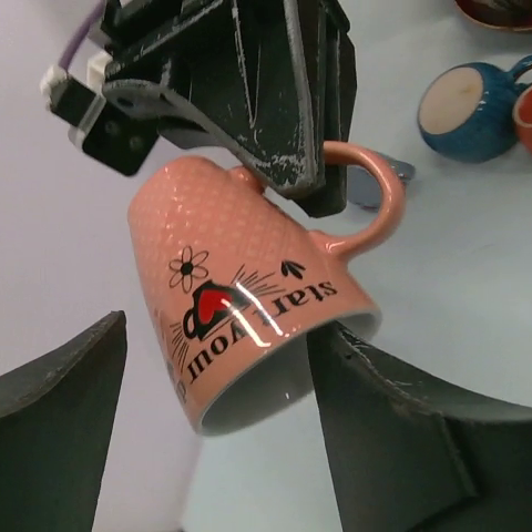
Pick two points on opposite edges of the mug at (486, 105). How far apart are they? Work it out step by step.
Physical span ~ 8.5 cm
Opposite edges: (481, 62), (493, 158)
Span in the image = sqrt((493 - 481)**2 + (158 - 62)**2) = 97 px
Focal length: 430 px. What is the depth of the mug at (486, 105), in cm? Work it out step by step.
Distance from the camera = focal length * physical span / span in the image = 430 * 8.5 / 97 = 37.7 cm
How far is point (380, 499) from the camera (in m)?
0.08
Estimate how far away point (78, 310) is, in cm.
62.2
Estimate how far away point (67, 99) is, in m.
0.24
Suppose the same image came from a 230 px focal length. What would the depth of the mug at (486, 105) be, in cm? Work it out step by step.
Distance from the camera = focal length * physical span / span in the image = 230 * 8.5 / 97 = 20.2 cm
